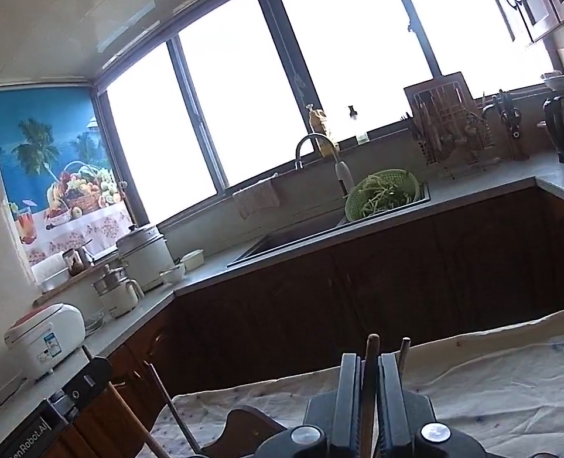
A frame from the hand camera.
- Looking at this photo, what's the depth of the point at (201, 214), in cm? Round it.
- Around 202 cm.
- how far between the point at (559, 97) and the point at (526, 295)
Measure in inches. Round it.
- Around 27 in.
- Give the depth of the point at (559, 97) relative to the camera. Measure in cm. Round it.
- Around 85 cm.
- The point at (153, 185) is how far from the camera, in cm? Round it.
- Around 231 cm.
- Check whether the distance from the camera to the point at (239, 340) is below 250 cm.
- Yes.
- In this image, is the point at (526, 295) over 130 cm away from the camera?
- No.
